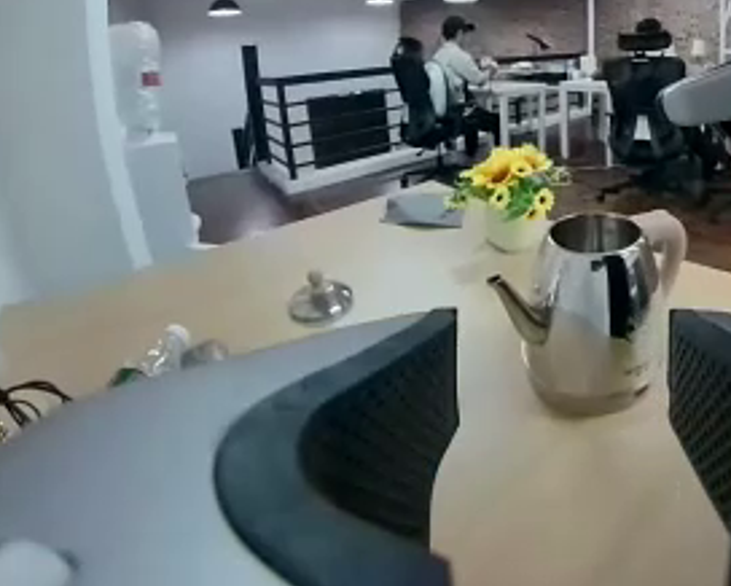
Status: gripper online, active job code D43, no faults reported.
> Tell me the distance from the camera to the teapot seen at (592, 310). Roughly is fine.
About 34 cm
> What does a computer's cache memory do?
It stores frequently used data so that it can be accessed more quickly.
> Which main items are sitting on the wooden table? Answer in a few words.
Kettle, lid, potted yellow flowers, plastic bottle
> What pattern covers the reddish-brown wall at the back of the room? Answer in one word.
Brick
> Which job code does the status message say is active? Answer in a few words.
Job code D43
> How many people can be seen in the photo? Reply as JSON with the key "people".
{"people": 1}
